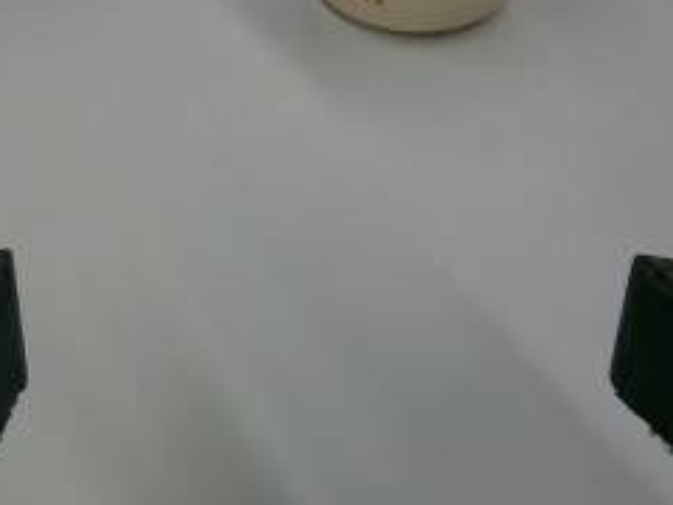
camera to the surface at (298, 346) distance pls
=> That's 19.3 centimetres.
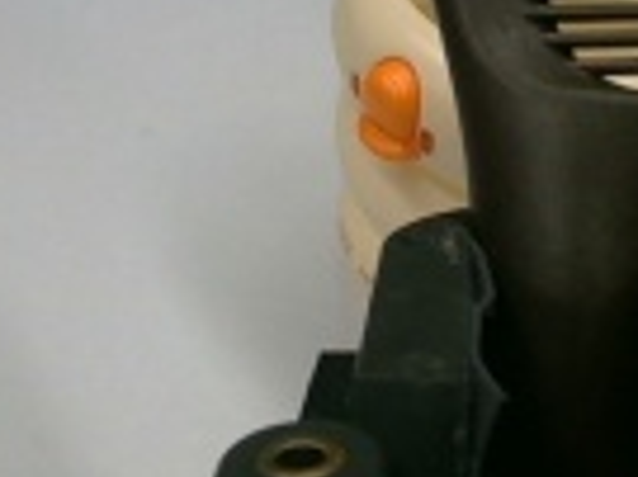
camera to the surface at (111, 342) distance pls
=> That's 28.3 centimetres.
